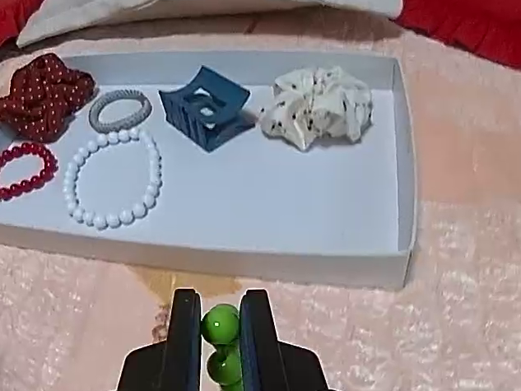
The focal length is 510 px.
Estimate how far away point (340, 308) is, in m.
0.270
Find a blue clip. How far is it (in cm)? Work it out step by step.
Position in the image: (205, 106)
Opposite edges: (175, 128), (243, 86)
Apparent size = √((243 - 175)² + (128 - 86)²) = 80 px
Actual size ≈ 6.2 cm
Depth = focal length · actual size / apparent size = 510 · 6.2 / 80 = 39.5 cm
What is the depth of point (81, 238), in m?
0.308
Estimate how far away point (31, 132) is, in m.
0.419
